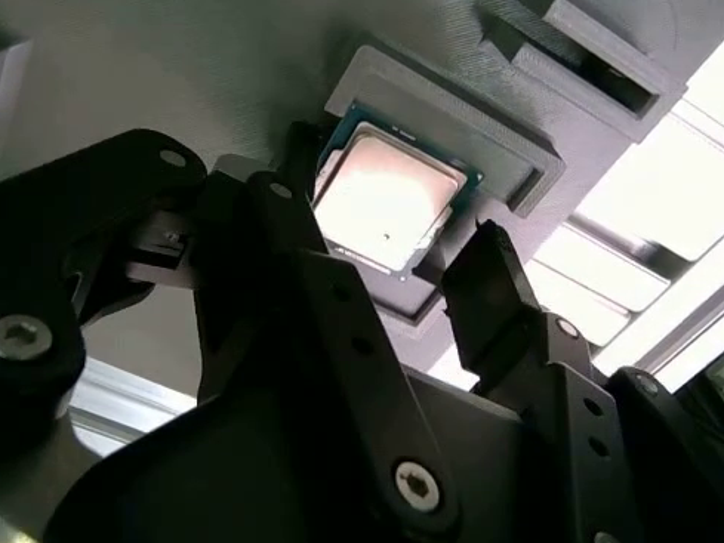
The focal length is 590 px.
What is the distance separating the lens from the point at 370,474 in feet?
0.21

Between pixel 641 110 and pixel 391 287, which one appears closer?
pixel 641 110

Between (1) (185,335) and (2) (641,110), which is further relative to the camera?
(1) (185,335)

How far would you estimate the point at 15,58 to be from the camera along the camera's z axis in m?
0.13

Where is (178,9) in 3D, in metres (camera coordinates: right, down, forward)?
(-0.042, -0.060, 0.130)

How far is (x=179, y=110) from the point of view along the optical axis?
14.4 cm

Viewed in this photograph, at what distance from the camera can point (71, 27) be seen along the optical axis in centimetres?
13.2

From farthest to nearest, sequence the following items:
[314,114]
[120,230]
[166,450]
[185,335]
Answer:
1. [185,335]
2. [314,114]
3. [120,230]
4. [166,450]

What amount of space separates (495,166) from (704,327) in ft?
0.35

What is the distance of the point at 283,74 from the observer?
0.14m

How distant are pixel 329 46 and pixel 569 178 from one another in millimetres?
71

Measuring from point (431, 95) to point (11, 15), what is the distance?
0.10 metres

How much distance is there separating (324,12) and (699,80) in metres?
0.10

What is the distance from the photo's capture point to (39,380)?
6.2cm

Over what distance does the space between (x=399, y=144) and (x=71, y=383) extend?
3.60 inches

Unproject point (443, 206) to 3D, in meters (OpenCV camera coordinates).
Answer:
(0.020, -0.016, 0.145)

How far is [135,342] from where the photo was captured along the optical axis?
0.620 feet

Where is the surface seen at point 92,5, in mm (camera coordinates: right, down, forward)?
(-62, -61, 129)

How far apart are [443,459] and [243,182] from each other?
7.0cm

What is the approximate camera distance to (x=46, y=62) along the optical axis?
0.447 ft

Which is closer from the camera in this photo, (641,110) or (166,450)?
(166,450)

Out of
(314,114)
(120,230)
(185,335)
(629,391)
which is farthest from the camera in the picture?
(185,335)

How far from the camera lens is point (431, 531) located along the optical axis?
0.06m
